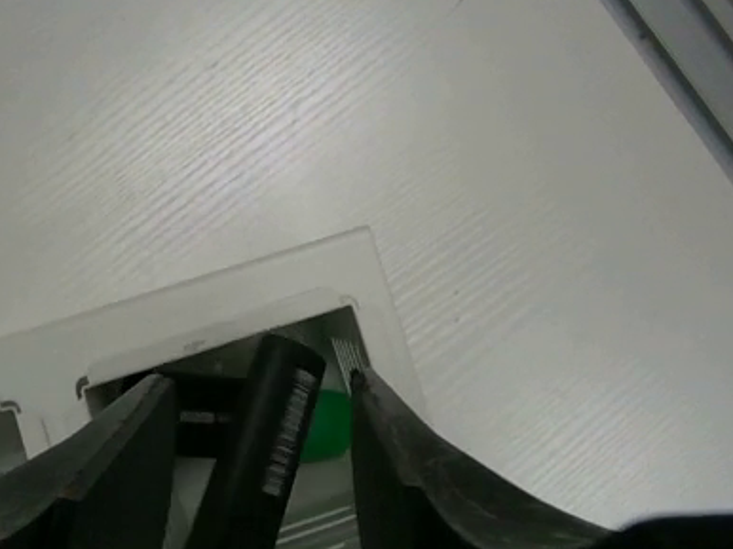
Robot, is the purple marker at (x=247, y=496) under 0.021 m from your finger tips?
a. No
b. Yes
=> a. No
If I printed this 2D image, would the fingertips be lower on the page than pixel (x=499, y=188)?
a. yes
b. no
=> a. yes
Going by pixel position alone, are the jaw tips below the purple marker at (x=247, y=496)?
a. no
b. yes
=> a. no
